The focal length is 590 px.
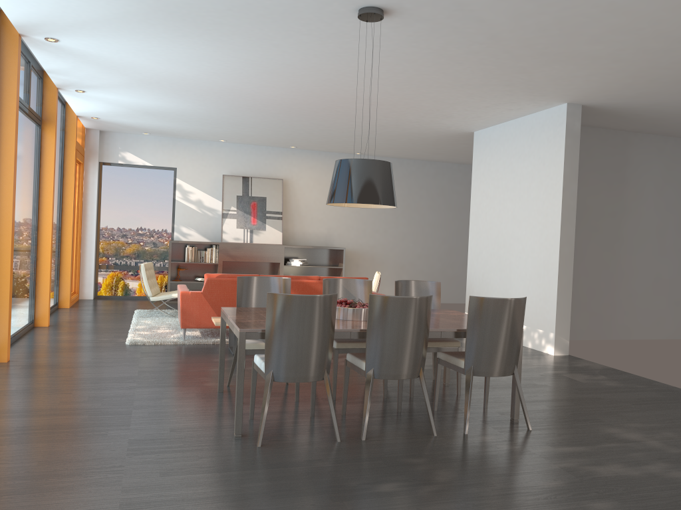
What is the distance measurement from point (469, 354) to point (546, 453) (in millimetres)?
817

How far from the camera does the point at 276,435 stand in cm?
392

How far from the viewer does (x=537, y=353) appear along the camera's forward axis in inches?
293

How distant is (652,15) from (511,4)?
1.10 meters

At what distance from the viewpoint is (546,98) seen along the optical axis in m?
7.14

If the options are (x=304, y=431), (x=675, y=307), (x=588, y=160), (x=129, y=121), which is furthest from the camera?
(x=129, y=121)

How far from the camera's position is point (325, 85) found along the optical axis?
6992 mm

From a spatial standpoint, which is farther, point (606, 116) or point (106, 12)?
point (606, 116)

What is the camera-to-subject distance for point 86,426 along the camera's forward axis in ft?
12.9

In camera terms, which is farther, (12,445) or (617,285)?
(617,285)

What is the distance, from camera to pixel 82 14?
5.04 m

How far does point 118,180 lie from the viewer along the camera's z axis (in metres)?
11.2

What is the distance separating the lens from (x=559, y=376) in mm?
6175

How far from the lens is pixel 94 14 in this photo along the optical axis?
16.4ft

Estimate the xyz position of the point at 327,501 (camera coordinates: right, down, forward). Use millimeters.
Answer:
(-66, 1272, 2983)

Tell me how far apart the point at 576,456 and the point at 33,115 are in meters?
6.90

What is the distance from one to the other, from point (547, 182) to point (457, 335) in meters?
4.02

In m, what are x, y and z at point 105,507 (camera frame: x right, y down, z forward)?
(-1.12, 1.23, 2.81)

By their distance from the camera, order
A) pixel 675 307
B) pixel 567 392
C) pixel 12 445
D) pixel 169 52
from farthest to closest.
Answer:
pixel 675 307
pixel 169 52
pixel 567 392
pixel 12 445

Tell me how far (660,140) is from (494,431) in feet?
22.4

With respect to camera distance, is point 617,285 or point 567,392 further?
point 617,285

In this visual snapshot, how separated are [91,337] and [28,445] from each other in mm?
3814

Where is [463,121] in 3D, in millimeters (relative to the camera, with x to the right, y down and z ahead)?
(1811, -1892, 8659)
